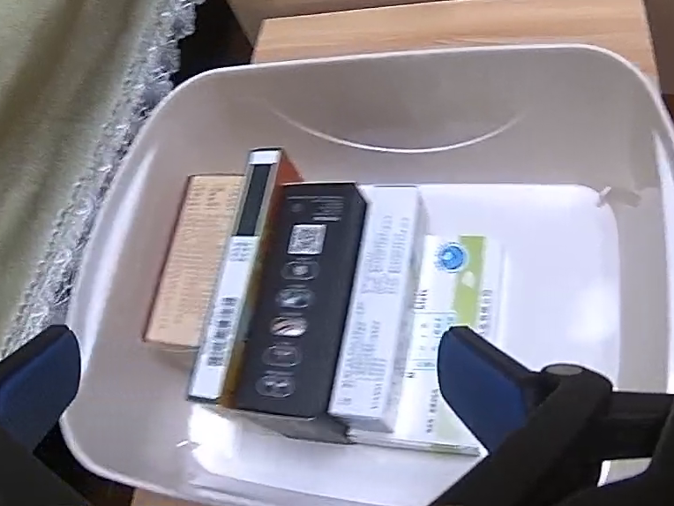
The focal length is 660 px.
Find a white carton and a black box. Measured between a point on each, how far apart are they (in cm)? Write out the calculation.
White carton: at (393, 241), depth: about 32.8 cm
Black box: at (309, 269), depth: about 32.2 cm
Offset in the image plane: about 4.5 cm
Depth offset = 32.8 - 32.2 = 0.6 cm
Straight-line distance = sqrt(offset in the image plane^2 + depth offset^2) = sqrt(4.5^2 + 0.6^2) = 4.5 cm
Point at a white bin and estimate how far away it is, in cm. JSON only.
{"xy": [549, 149], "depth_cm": 34.8}
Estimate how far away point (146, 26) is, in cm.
68.7
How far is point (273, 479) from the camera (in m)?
0.347
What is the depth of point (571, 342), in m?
0.318
